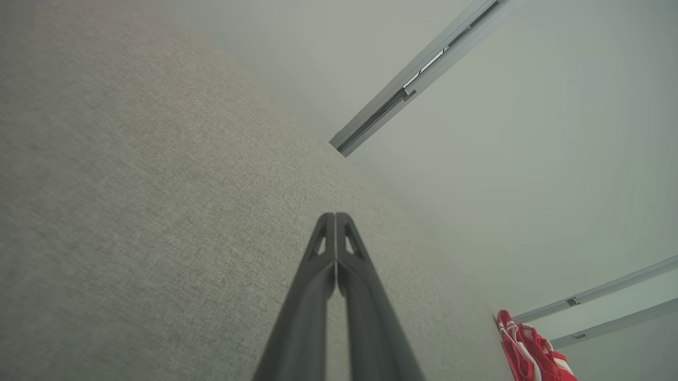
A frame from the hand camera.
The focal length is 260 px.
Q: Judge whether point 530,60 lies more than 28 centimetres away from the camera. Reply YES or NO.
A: YES
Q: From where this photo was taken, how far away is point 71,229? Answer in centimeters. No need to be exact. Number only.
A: 12
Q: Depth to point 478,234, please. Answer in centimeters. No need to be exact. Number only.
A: 85
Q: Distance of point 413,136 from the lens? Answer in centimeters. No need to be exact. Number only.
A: 70
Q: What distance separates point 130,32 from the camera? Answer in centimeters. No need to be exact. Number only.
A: 23
